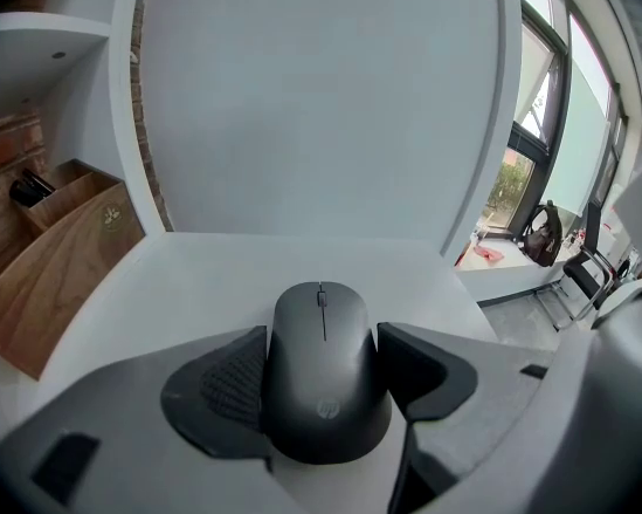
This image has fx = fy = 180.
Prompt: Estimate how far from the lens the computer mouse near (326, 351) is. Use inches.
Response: 3.3 in

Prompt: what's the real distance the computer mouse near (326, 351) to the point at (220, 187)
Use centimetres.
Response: 54.6 cm

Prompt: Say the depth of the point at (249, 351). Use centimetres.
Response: 7.2 cm

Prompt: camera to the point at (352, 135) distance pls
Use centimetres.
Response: 38.8 cm

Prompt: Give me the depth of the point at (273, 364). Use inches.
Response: 3.3 in

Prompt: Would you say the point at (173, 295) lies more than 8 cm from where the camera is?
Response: yes

